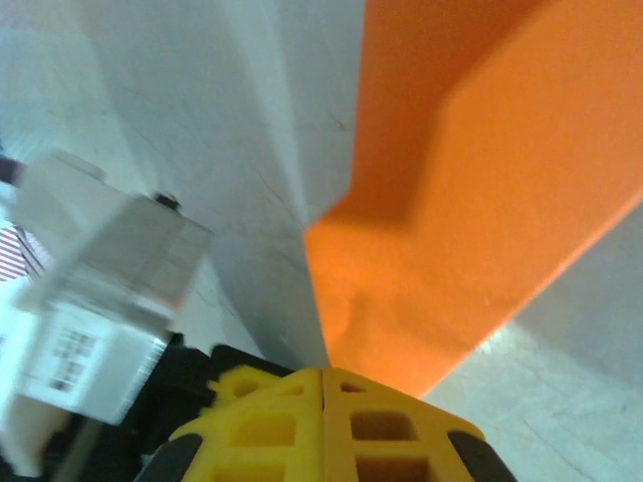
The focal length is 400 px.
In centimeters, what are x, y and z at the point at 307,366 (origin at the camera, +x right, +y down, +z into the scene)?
(-0.4, 5.1, 16.3)

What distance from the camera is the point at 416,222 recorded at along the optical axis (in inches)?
4.28

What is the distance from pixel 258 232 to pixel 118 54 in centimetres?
13.3

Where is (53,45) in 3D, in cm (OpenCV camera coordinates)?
(-18.0, -13.5, 26.8)

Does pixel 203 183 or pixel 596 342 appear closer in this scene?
pixel 596 342

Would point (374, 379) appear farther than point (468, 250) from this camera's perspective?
Yes

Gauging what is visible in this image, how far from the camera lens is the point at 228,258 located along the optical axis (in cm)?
18.3

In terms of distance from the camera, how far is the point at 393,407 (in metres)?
0.07

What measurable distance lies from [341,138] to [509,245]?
57 millimetres

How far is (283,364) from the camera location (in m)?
0.17

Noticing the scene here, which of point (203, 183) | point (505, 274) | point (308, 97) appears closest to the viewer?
point (505, 274)

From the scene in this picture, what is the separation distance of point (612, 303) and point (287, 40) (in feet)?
0.37

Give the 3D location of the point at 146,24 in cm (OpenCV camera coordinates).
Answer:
(-7.8, -10.0, 17.9)

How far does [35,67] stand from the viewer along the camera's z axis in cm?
30.7

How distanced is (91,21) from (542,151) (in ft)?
0.79

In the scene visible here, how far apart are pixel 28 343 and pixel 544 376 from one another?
0.12 m

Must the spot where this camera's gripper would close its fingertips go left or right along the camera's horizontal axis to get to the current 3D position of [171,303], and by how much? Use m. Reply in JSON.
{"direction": "left", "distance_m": 0.031}

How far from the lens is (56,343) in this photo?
8.2 centimetres

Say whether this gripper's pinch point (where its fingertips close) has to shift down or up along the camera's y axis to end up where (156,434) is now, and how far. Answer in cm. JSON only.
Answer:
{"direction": "down", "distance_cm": 2.4}

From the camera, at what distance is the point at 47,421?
10.8 centimetres

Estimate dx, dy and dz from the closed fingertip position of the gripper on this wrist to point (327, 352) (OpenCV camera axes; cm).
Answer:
(0.2, 0.7, 5.9)

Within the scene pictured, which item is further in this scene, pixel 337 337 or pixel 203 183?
pixel 203 183

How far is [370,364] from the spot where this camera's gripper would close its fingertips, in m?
0.04

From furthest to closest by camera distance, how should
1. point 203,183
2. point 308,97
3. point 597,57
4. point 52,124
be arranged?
1. point 52,124
2. point 203,183
3. point 308,97
4. point 597,57

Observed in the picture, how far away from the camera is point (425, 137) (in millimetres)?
100

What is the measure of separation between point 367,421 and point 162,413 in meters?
0.08

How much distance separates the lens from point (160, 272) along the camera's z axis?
8.6 cm
